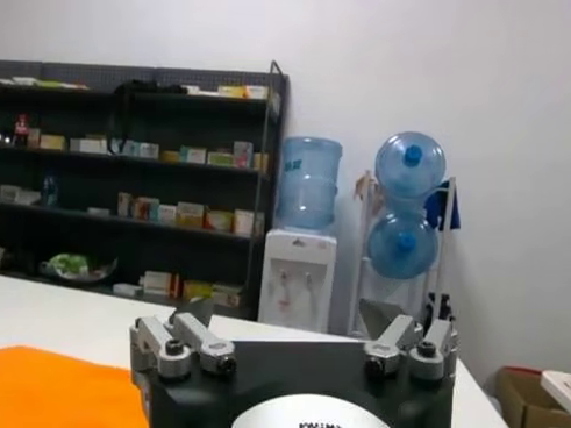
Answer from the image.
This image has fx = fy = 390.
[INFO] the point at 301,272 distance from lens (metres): 1.60
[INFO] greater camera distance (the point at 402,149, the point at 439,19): point at 439,19
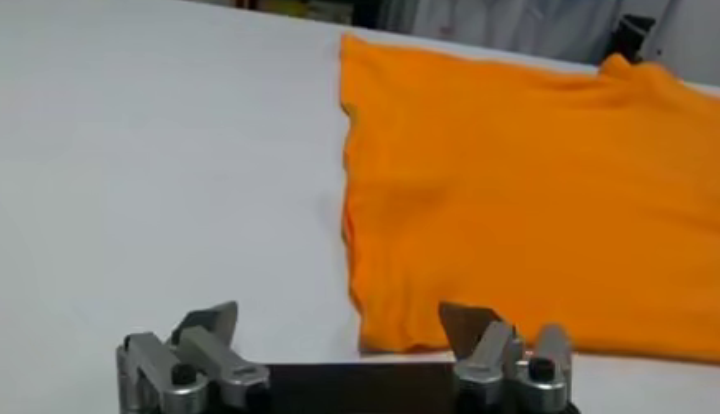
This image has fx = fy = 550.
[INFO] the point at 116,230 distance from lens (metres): 0.28
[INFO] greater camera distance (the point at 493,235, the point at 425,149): point at 425,149
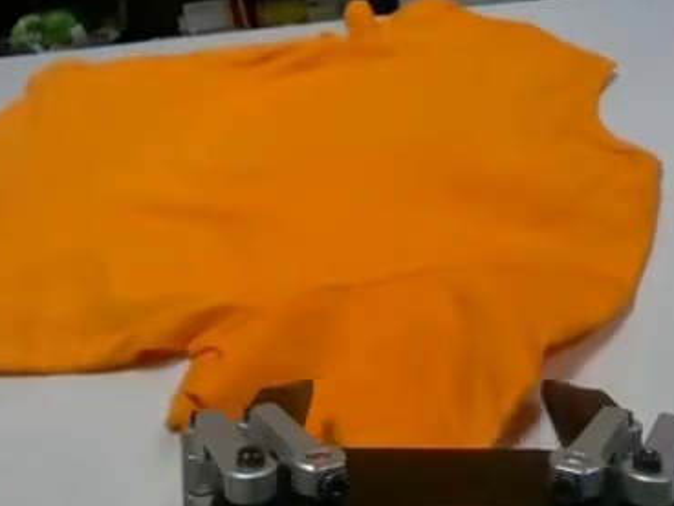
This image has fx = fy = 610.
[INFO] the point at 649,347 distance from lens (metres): 0.24
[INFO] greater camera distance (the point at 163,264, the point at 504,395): point at 163,264
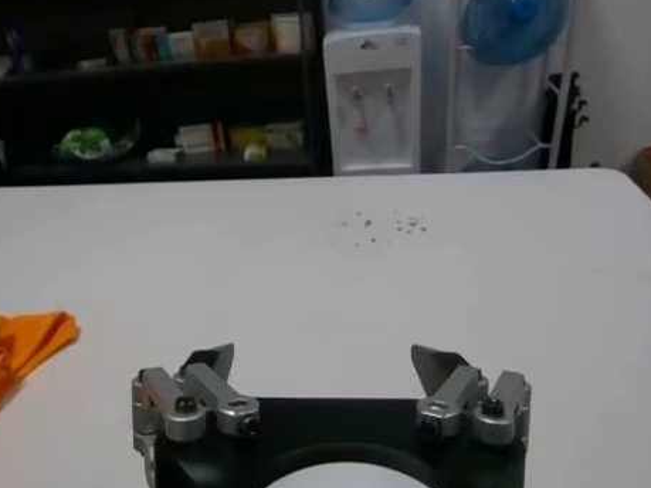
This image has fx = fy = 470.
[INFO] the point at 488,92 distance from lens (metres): 1.78
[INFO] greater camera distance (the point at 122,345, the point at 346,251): point at 346,251
